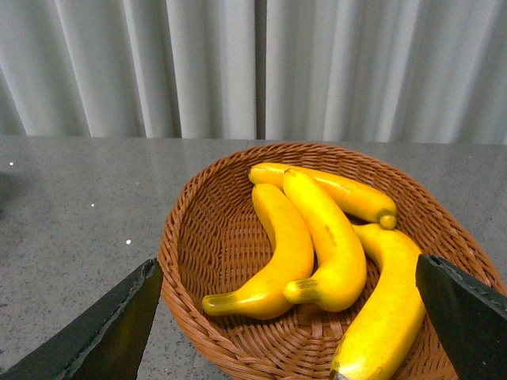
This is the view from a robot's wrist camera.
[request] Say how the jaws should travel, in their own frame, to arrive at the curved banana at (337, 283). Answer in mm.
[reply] right 54 millimetres / down 107 millimetres / forward 96 millimetres
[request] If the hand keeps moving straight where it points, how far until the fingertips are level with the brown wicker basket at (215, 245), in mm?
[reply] around 179 millimetres
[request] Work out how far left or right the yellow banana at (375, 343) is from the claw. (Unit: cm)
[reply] right 6.7 centimetres
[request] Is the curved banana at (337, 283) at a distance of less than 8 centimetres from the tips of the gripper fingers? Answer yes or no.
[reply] no
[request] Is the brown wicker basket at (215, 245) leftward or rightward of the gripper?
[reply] left
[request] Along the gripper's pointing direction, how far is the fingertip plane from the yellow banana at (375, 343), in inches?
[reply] around 1.8 inches
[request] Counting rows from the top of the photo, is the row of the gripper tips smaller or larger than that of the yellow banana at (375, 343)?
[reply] smaller
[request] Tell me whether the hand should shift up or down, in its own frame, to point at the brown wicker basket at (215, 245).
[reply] down
